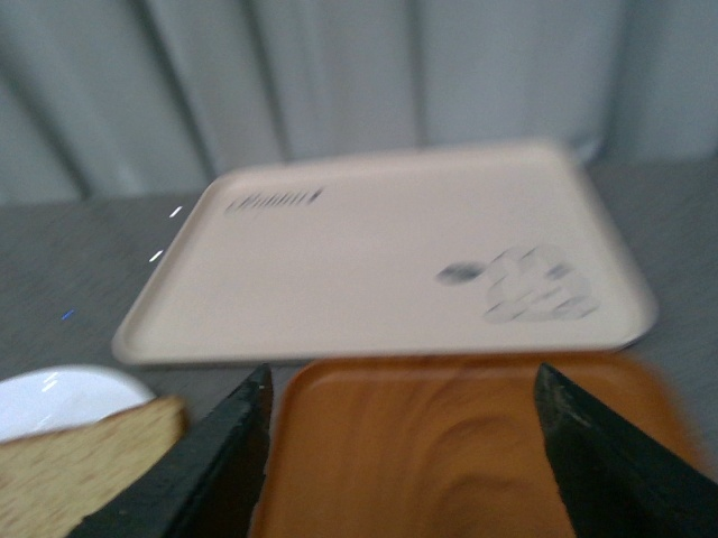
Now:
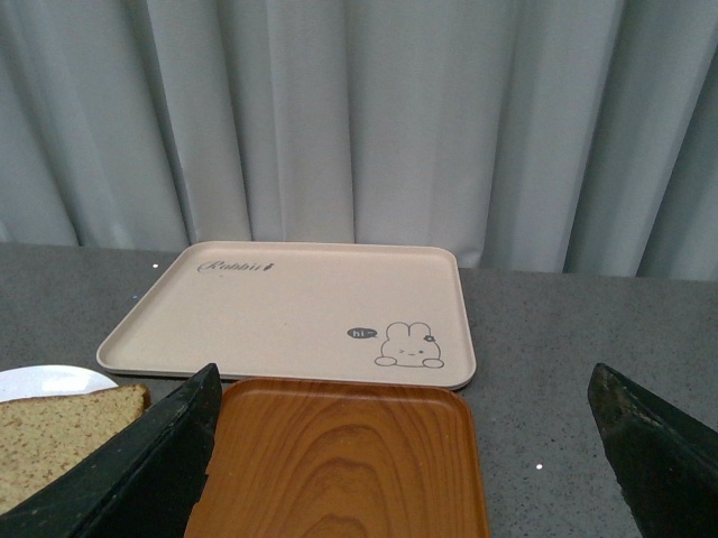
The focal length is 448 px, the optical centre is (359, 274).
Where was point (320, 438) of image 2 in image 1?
[438, 444]
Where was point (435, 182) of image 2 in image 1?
[537, 42]
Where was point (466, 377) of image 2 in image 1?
[634, 327]
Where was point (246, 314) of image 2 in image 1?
[298, 263]
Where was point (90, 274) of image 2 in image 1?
[100, 232]
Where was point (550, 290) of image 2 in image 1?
[715, 181]
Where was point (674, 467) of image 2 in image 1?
on the gripper
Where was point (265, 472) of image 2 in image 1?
[369, 506]
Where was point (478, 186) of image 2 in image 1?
[602, 39]
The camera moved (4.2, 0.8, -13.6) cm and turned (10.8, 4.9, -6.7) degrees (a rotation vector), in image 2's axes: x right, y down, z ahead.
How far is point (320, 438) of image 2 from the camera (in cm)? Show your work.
Same point in image 1: (438, 444)
Lens distortion: small
With the camera's turn undone = (438, 444) rotated by (-10.8, -4.9, 6.7) degrees = (377, 554)
Shift in y = 554 - 438 = 116 px
Pixels from centre = 554 - 274 = 280 px
Depth = (focal length · move down - pixels from centre · move ahead) / shift = (448 · 0.8 - 280 · (-13.6)) / 116 = (358.4 - (-3808)) / 116 = 4166.4 / 116 = 35.9 cm
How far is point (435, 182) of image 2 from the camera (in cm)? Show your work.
Same point in image 1: (537, 42)
Lens distortion: small
With the camera's turn undone = (537, 42) rotated by (-10.8, -4.9, 6.7) degrees = (502, 163)
Shift in x = 502 - 435 = 67 px
Pixels from centre = 502 - 359 = 143 px
Depth = (focal length · move right - pixels from centre · move ahead) / shift = (448 · 4.2 - 143 · (-13.6)) / 67 = (1881.6 - (-1944.8)) / 67 = 3826.4 / 67 = 57.1 cm
